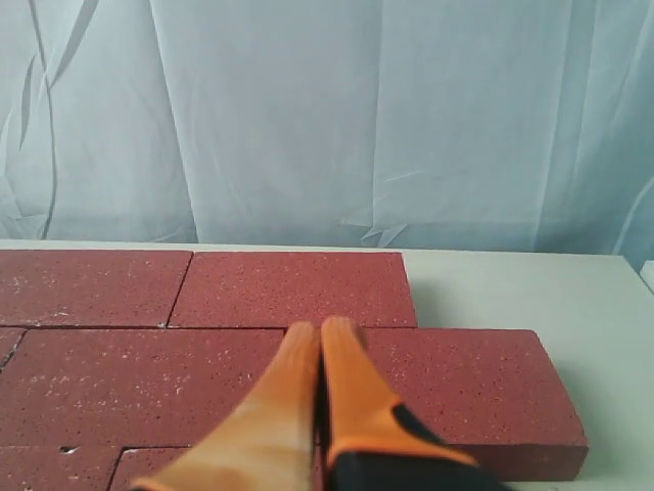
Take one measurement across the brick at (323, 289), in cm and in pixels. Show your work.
True size: about 23.5 cm
Endpoints: (182, 289), (409, 289)
Size in pixels = 409 - 182 = 227 px
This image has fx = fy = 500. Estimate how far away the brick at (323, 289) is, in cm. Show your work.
Distance = focal length * true size / size in pixels = 500 * 23.5 / 227 = 51.8 cm
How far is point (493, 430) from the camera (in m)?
0.391
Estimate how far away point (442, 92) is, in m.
0.584
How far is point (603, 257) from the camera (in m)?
0.655
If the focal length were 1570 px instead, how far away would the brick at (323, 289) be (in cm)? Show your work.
Distance = focal length * true size / size in pixels = 1570 * 23.5 / 227 = 162.5 cm
